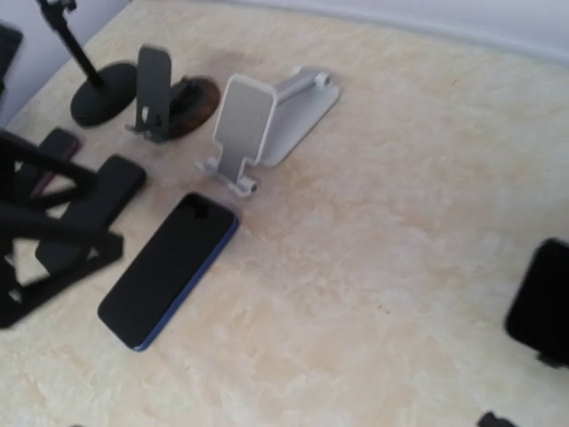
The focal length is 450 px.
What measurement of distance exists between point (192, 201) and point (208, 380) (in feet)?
0.546

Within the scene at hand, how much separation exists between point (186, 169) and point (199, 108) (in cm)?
7.7

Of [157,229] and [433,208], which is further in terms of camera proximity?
[157,229]

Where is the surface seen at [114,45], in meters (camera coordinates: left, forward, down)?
(0.265, 0.676, -0.268)

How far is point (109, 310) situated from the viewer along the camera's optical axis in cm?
38.7

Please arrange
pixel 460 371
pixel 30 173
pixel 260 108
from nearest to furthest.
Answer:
pixel 460 371, pixel 260 108, pixel 30 173

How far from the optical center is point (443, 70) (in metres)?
0.422

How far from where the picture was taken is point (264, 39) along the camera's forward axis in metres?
0.543

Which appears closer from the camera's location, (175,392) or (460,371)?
(460,371)

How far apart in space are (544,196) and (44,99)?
692 mm

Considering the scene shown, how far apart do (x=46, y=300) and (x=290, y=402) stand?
17.8 cm

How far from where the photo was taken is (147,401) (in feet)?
1.106

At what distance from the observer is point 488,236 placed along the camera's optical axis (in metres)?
0.321

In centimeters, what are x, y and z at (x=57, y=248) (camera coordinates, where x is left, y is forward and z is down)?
(23.7, 45.3, 3.7)

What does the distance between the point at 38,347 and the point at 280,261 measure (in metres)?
0.254

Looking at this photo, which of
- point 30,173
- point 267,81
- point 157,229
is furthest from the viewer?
point 30,173

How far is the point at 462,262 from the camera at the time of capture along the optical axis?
318 mm

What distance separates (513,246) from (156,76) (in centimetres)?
38.0

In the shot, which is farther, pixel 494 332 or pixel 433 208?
pixel 433 208

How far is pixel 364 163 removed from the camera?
1.289ft

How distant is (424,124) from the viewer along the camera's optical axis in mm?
394

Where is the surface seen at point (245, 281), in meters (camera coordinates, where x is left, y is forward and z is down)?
(0.028, 0.369, 0.055)

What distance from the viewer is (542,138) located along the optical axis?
0.347m
